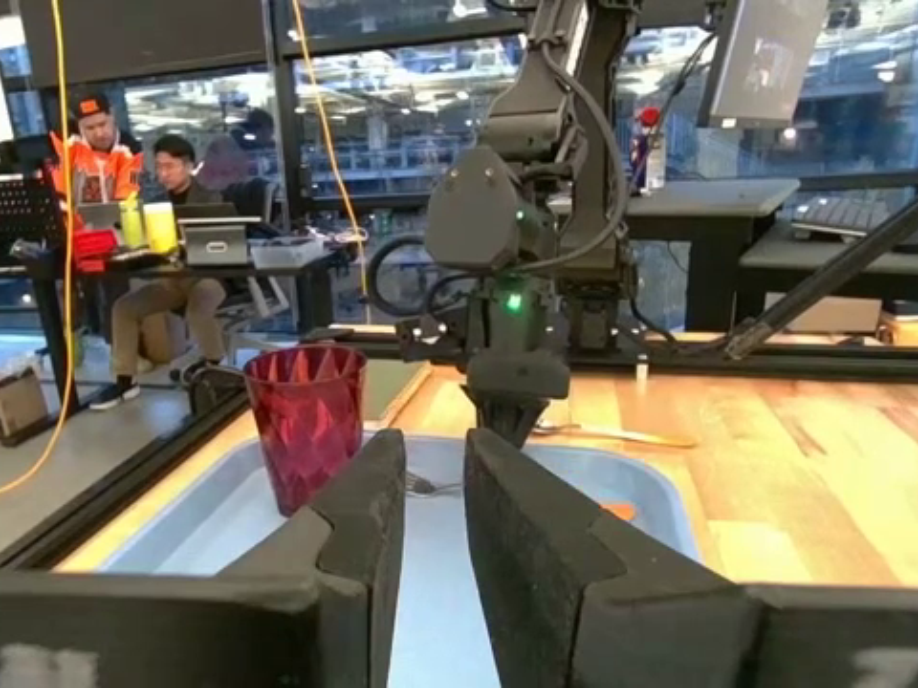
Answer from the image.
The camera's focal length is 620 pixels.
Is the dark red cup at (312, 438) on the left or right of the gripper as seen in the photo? left
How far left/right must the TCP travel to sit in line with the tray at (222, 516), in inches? 4.9 inches to the left
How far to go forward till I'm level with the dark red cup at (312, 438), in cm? 29.6 centimeters
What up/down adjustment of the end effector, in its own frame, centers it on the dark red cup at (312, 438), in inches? 6.1 inches down
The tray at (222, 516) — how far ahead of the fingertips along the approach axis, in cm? 29.3 centimeters
